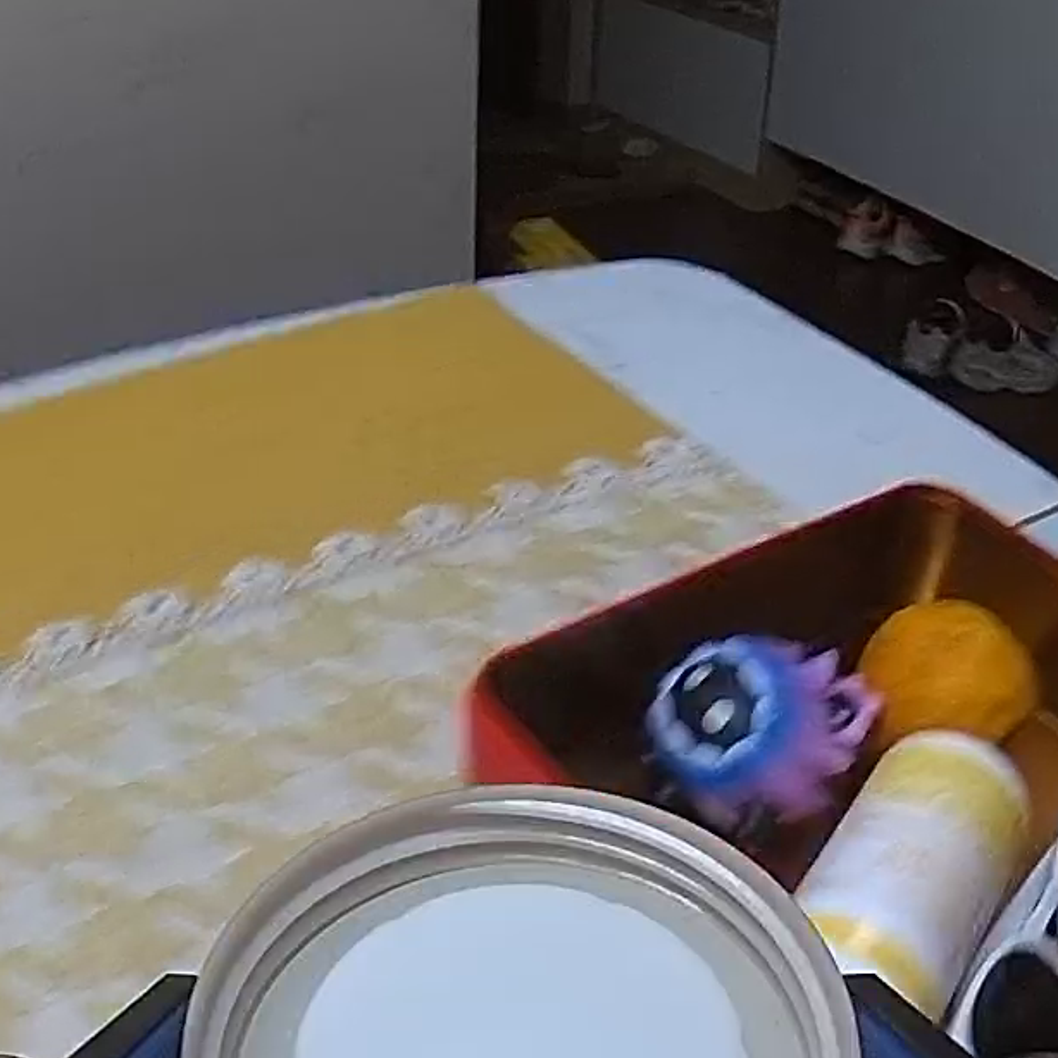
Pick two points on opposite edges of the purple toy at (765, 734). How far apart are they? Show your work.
True size ≈ 5.4 cm
Edges: (658, 681), (843, 773)
Size in the image = sqrt((843 - 658)^2 + (773 - 681)^2) = 207 px
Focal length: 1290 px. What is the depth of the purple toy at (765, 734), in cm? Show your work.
Distance = focal length * true size / size in the image = 1290 * 5.4 / 207 = 33.7 cm
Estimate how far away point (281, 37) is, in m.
1.145
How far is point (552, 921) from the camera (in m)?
0.148
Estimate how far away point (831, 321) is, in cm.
227.3
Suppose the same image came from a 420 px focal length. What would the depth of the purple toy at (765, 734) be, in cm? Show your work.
Distance = focal length * true size / size in the image = 420 * 5.4 / 207 = 11.0 cm
